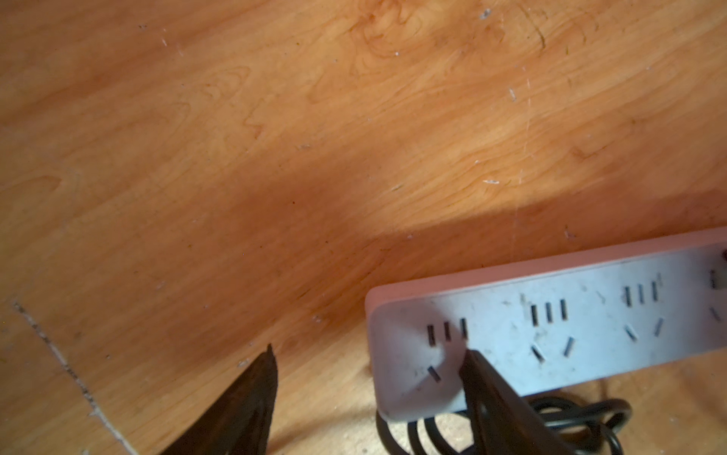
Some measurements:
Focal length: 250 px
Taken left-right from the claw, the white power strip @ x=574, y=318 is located 8.0 centimetres right.
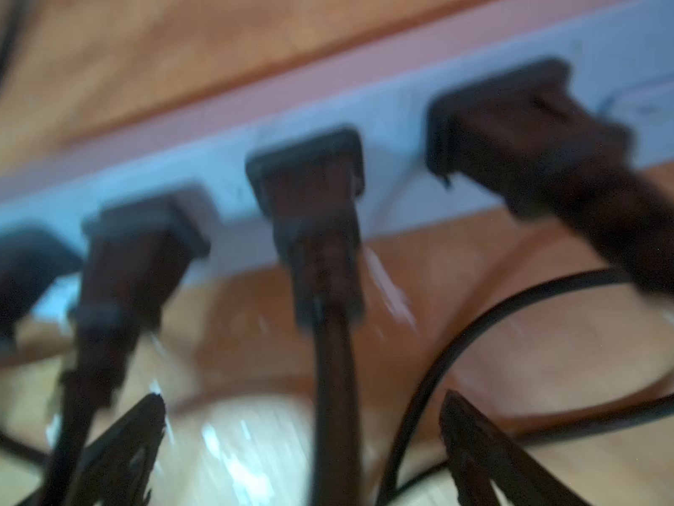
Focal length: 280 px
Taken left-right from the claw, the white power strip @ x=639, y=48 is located 7.9 centimetres right.
